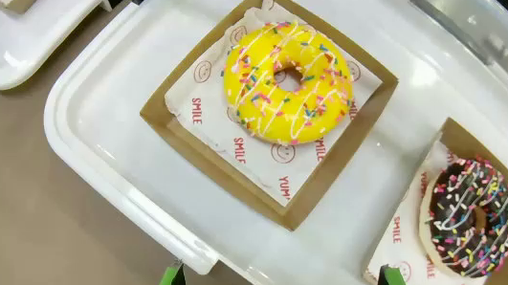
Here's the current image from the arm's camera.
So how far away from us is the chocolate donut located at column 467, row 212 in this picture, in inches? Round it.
Estimated at 9 inches.
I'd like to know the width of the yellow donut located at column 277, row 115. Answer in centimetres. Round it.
That'd be about 9 centimetres.
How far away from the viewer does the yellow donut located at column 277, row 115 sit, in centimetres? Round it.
It's 22 centimetres away.
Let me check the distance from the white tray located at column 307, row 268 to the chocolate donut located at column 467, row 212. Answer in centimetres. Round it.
Roughly 12 centimetres in a straight line.
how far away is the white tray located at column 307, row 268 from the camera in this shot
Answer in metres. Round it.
It's 0.24 metres away.
